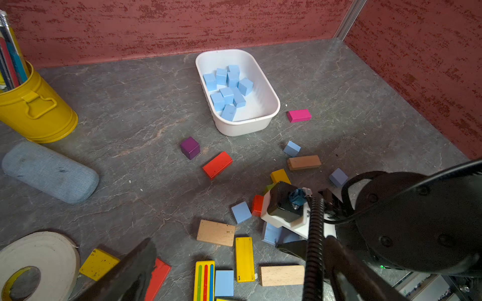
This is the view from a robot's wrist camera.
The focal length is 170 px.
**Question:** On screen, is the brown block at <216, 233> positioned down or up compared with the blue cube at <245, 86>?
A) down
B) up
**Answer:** A

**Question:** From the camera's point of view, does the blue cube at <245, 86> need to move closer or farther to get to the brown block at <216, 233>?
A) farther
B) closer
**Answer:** B

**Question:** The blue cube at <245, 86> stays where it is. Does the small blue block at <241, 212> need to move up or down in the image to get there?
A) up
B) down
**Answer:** A

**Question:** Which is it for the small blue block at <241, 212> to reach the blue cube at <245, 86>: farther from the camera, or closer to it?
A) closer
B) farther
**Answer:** B

